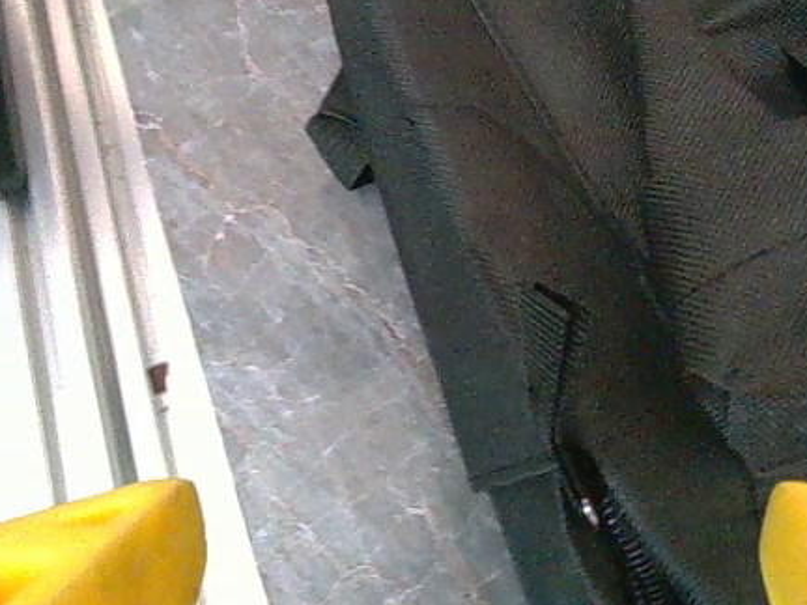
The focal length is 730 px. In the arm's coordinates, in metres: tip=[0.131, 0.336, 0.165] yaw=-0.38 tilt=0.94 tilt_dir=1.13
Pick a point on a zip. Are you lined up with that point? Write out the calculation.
Zip: pixel (621, 542)
Going straight down, the gripper lands at: (443, 577)
Error right in the picture: about 0.030 m
Error up in the picture: about 0.001 m
Picture right, in the arm's axes = (cos(yaw), sin(yaw)) = (cos(-0.38), sin(-0.38)) = (0.929, -0.371)
Picture up, in the arm's axes = (-sin(yaw), cos(yaw)) = (0.371, 0.929)
Move = error right * picture right + error up * picture up = 0.030 * (0.929, -0.371) + 0.001 * (0.371, 0.929) = (0.028, -0.010) m
New position = tip + move = (0.131, 0.336) + (0.028, -0.010) = (0.159, 0.326) m
Length of the move = sqrt(0.028^2 + (-0.010)^2) = 0.030 m
Lined up (within 0.02 m)? 0.030 >= 0.02, so no
